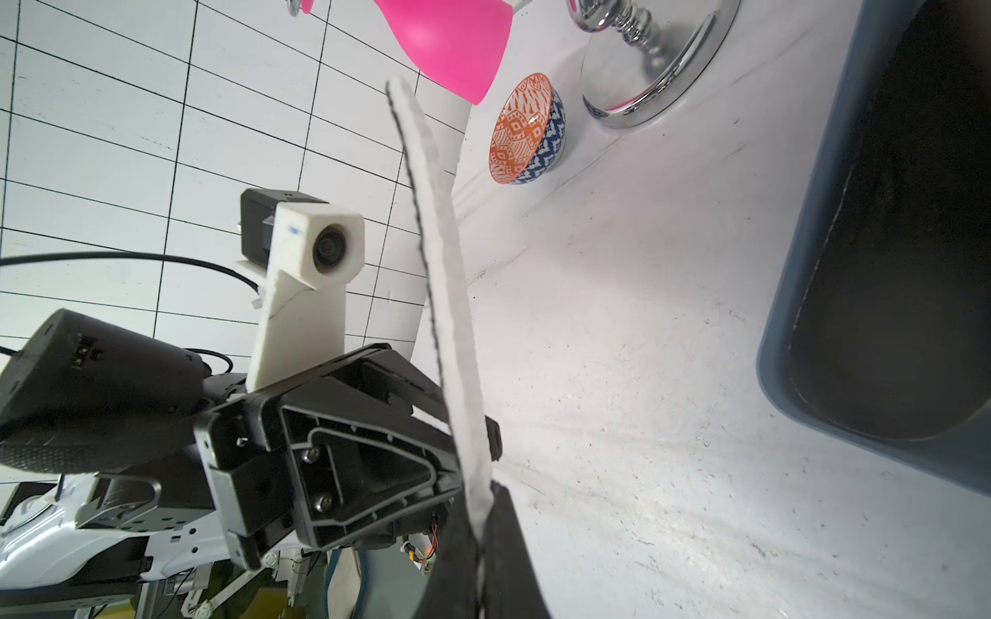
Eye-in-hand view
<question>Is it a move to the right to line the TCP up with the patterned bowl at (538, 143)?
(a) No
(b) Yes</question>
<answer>b</answer>
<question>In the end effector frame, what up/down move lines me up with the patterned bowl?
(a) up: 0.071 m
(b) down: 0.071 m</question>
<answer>a</answer>
